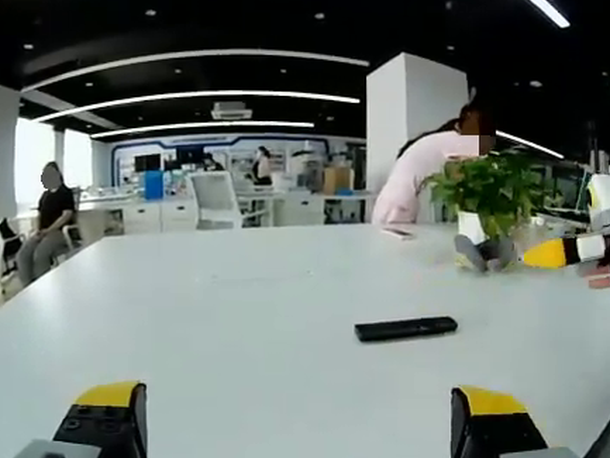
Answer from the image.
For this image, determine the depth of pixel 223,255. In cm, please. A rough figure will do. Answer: 78
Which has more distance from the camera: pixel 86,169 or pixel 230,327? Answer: pixel 86,169
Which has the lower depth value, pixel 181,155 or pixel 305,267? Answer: pixel 305,267
